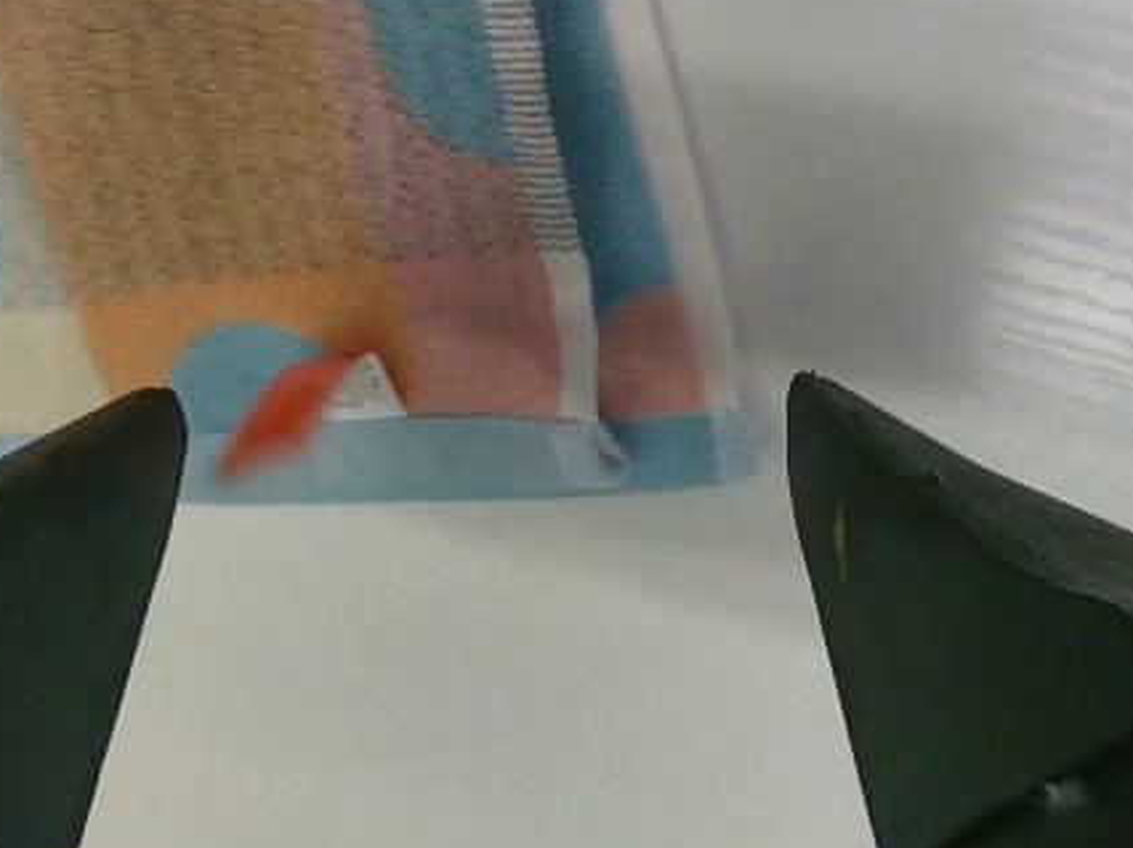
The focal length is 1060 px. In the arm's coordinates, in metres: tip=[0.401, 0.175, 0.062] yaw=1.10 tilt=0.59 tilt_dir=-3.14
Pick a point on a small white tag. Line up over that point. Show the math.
Small white tag: pixel (368, 394)
Where the gripper would land: (539, 326)
Offset right in the picture ~ -0.033 m
Offset up in the picture ~ -0.018 m
Picture right, in the arm's axes = (cos(yaw), sin(yaw)) = (cos(1.10), sin(1.10)) = (0.454, 0.891)
Picture up, in the arm's axes = (-sin(yaw), cos(yaw)) = (-0.891, 0.454)
Move = offset right * picture right + offset up * picture up = -0.033 * (0.454, 0.891) + (-0.018) * (-0.891, 0.454) = (0.001, -0.038) m
New position = tip + move = (0.401, 0.175) + (0.001, -0.038) = (0.402, 0.137) m
Distance to move = sqrt(0.001**2 + (-0.038)**2) = 0.038 m
Lined up already (within 0.02 m)? 0.038 >= 0.02, so no
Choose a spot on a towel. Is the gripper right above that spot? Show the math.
Towel: pixel (160, 11)
Where the gripper would land: (539, 326)
Offset right in the picture ~ -0.064 m
Offset up in the picture ~ 0.051 m
Picture right, in the arm's axes = (cos(yaw), sin(yaw)) = (cos(1.10), sin(1.10)) = (0.454, 0.891)
Picture up, in the arm's axes = (-sin(yaw), cos(yaw)) = (-0.891, 0.454)
Move = offset right * picture right + offset up * picture up = -0.064 * (0.454, 0.891) + 0.051 * (-0.891, 0.454) = (-0.074, -0.034) m
New position = tip + move = (0.401, 0.175) + (-0.074, -0.034) = (0.327, 0.141) m
Distance to move = sqrt((-0.074)**2 + (-0.034)**2) = 0.081 m
Lined up (within 0.02 m)? 0.081 >= 0.02, so no
